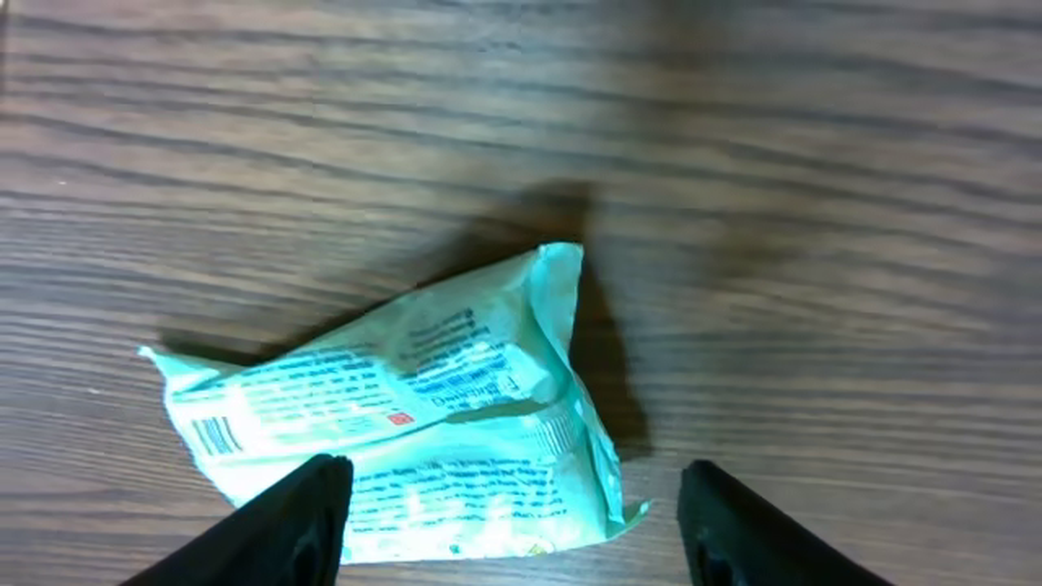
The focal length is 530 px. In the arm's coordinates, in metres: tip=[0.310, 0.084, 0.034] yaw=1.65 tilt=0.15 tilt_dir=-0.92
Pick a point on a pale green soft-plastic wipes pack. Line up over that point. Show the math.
Pale green soft-plastic wipes pack: at (435, 391)
Spot straight below the gripper: (529, 404)
Gap right in the image ≈ -0.021 m
Gap up in the image ≈ 0.001 m
Image right, in the arm's axes = (cos(yaw), sin(yaw)) = (cos(1.65), sin(1.65)) = (-0.079, 0.997)
Image up, in the arm's axes = (-sin(yaw), cos(yaw)) = (-0.997, -0.079)
Move = gap right × image right + gap up × image up = -0.021 × (-0.079, 0.997) + 0.001 × (-0.997, -0.079) = (0.001, -0.021) m
Goal = tip + move = (0.310, 0.084) + (0.001, -0.021) = (0.311, 0.063) m
Distance to move = √(0.001² + (-0.021)²) = 0.021 m
Already lined up (within 0.02 m)? 0.021 ≥ 0.02, so no
